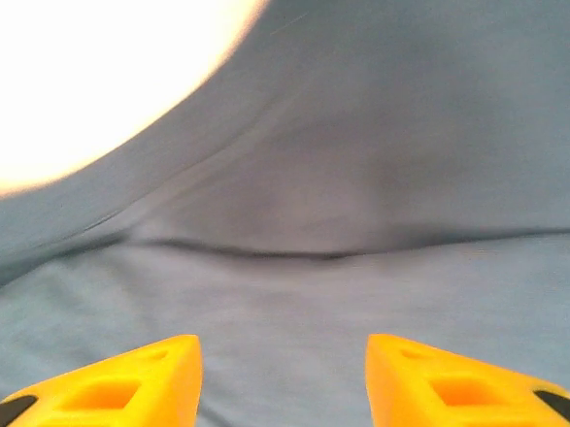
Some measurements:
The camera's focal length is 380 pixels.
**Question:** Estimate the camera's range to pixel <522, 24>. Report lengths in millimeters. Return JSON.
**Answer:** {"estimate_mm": 101}

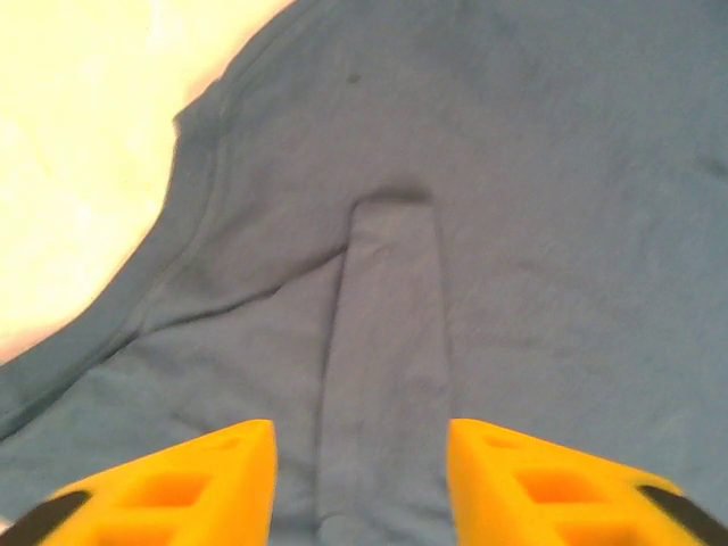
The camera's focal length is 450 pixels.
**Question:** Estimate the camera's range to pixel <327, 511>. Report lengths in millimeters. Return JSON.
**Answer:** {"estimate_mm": 231}

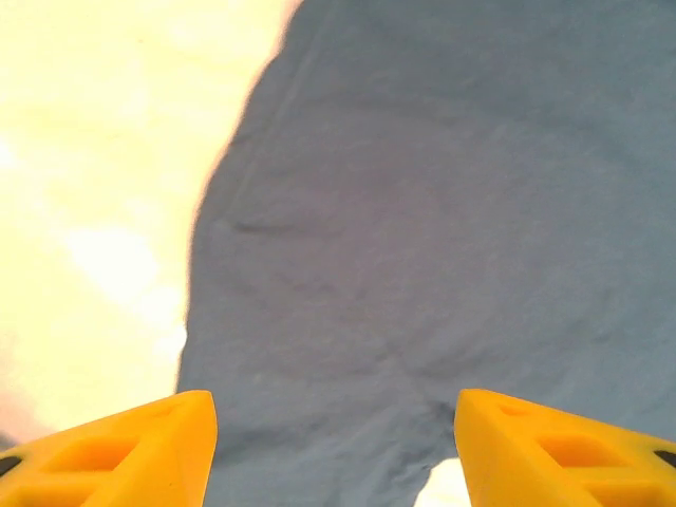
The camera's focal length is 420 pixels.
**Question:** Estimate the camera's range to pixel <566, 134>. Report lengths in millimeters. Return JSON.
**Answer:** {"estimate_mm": 234}

